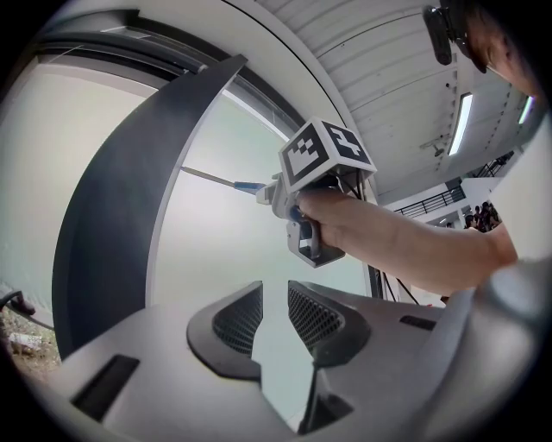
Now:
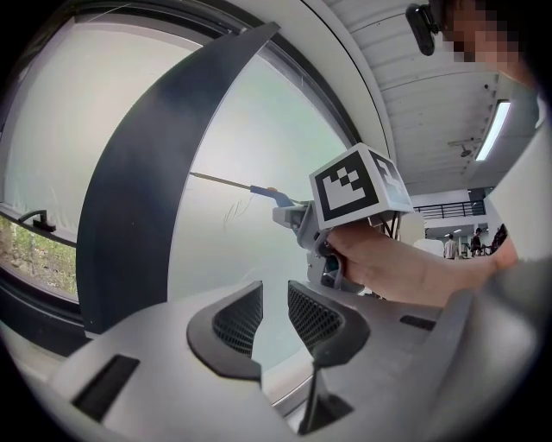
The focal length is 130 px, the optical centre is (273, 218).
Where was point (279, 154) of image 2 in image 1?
[257, 221]
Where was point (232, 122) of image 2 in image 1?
[193, 197]
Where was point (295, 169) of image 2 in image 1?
[277, 231]
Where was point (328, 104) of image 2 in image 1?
hidden
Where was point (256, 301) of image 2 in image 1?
on the gripper
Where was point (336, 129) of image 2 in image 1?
hidden
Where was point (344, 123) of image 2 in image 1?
hidden
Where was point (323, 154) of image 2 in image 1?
hidden
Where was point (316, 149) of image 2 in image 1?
hidden
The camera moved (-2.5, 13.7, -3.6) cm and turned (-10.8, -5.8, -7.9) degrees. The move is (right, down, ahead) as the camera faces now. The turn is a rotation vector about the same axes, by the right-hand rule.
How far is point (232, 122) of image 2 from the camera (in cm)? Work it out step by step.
In image 1: (193, 197)
Lens distortion: too large to triangulate
Depth ≈ 28.2 cm
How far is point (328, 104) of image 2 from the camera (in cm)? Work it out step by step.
In image 1: hidden, so can't triangulate
Depth ≈ 93.8 cm
